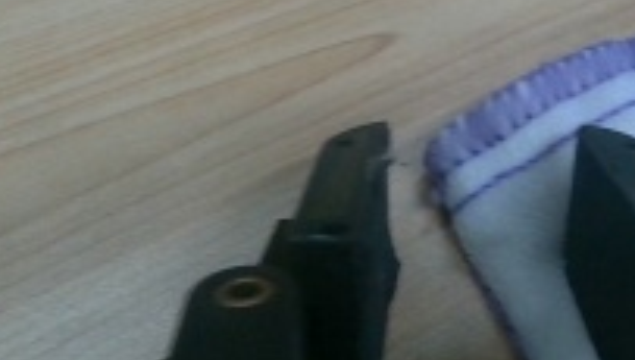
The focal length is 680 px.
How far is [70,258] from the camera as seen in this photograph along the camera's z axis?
114mm

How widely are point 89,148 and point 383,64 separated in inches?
2.09

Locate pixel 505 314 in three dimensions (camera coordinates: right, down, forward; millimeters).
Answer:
(29, 21, 101)

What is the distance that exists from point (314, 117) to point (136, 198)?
0.107ft

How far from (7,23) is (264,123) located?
53mm

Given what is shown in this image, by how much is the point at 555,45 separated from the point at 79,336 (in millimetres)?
96

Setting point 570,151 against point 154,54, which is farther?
point 154,54

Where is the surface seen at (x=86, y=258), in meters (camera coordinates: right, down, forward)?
(-0.036, 0.012, 0.113)

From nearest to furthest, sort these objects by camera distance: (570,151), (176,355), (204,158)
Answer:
(176,355)
(570,151)
(204,158)

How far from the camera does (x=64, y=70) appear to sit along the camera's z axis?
129mm

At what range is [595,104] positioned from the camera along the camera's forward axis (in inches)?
3.73

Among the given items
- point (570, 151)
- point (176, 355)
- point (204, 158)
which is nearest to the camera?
point (176, 355)

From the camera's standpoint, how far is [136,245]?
114 mm

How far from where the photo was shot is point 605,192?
0.253 ft

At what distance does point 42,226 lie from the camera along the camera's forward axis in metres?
0.116

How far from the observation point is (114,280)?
0.111 m

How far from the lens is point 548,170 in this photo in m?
0.093

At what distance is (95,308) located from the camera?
0.110 metres

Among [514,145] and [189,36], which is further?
[189,36]

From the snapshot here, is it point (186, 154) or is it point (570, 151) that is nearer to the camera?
point (570, 151)

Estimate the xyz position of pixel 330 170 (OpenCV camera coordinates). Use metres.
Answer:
(0.002, -0.001, 0.089)

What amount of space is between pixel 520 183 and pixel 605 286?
2.1cm

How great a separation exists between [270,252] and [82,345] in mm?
41
